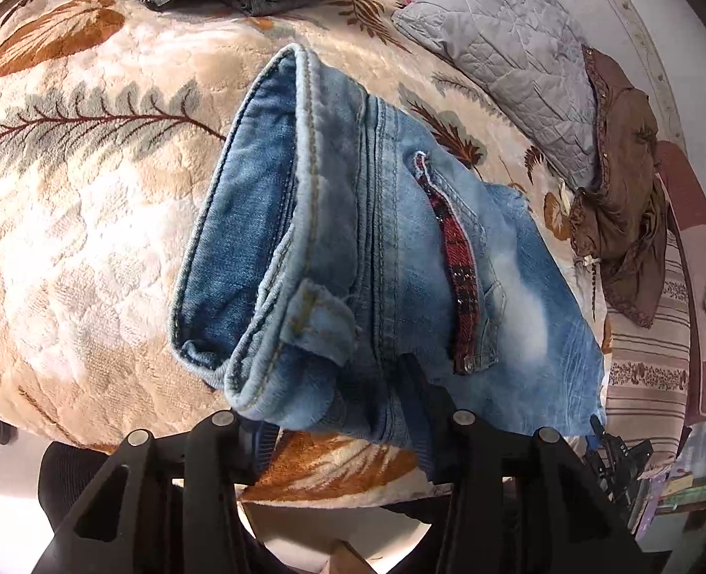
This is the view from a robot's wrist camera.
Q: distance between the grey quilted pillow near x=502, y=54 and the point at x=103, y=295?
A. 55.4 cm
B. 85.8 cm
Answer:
A. 55.4 cm
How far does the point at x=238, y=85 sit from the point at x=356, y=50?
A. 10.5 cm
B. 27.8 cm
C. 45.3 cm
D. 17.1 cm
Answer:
D. 17.1 cm
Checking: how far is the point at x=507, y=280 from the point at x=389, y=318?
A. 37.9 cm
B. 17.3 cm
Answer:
B. 17.3 cm
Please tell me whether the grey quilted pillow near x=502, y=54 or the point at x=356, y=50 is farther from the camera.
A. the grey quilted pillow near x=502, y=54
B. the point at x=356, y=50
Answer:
A. the grey quilted pillow near x=502, y=54
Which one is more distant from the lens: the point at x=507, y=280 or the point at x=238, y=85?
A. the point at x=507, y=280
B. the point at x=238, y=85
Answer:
A. the point at x=507, y=280
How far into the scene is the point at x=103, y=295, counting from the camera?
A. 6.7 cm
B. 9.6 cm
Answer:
B. 9.6 cm
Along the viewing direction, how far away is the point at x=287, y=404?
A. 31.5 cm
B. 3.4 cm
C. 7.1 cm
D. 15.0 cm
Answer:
C. 7.1 cm
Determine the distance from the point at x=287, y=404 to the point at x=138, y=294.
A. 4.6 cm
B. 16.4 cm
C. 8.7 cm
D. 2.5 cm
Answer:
C. 8.7 cm
